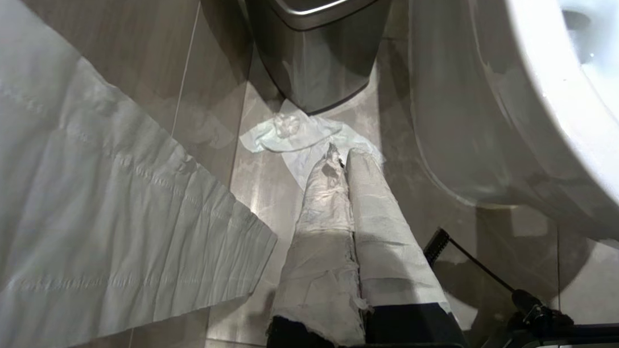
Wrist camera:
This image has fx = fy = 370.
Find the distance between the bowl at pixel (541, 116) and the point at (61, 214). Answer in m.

0.318 metres

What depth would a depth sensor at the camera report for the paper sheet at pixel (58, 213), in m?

0.124 metres

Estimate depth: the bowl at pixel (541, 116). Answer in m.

0.287 metres

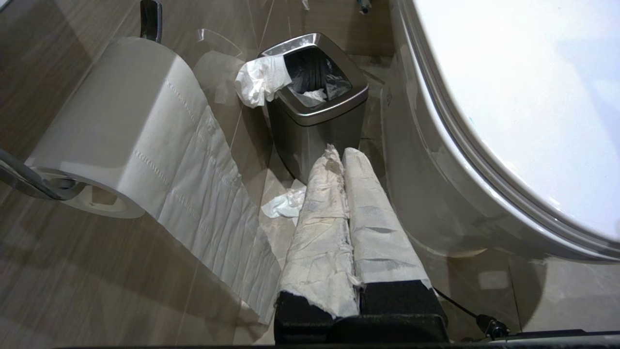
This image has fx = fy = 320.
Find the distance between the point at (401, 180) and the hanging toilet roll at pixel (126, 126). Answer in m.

0.671 metres

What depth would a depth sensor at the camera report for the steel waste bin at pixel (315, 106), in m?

0.607 metres

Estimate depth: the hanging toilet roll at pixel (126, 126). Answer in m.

0.173 metres

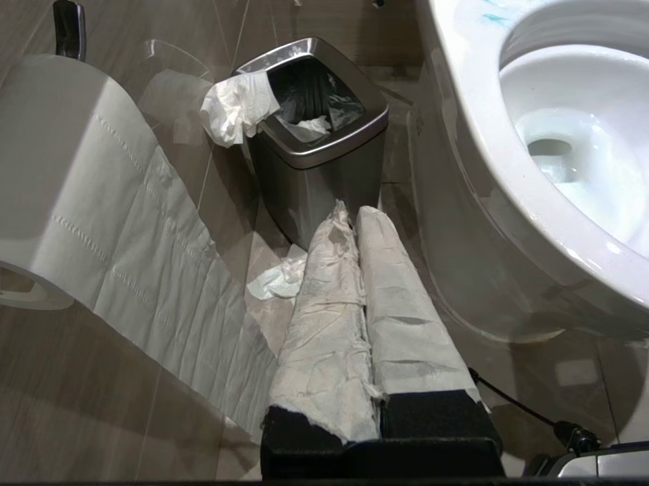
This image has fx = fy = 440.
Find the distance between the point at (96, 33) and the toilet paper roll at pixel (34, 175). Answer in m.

0.224 metres

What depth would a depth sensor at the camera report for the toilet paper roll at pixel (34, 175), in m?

0.167 metres

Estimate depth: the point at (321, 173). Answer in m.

0.628 metres

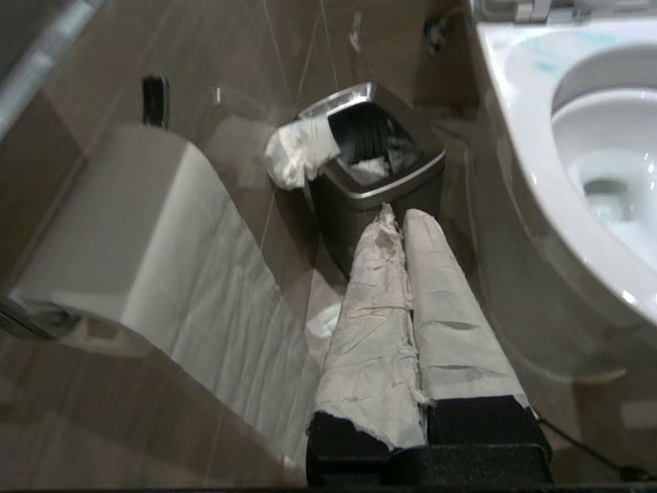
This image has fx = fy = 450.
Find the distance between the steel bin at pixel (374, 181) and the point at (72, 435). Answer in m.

0.465 metres

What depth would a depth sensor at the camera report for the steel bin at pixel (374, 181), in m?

0.631 metres

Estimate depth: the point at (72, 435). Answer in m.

0.282 metres

